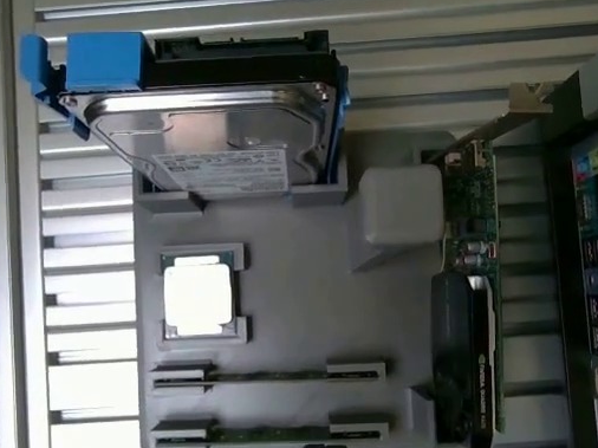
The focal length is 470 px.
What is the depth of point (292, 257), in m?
0.307
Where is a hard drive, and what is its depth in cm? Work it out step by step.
Position in the image: (233, 118)
Edges: (66, 116), (343, 115)
Size in the image = sqrt((343 - 66)^2 + (116 - 115)^2) = 277 px
Actual size ≈ 10.9 cm
Depth = focal length * actual size / size in the image = 470 * 10.9 / 277 = 18.5 cm
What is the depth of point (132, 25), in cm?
32.9
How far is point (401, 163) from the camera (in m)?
0.311
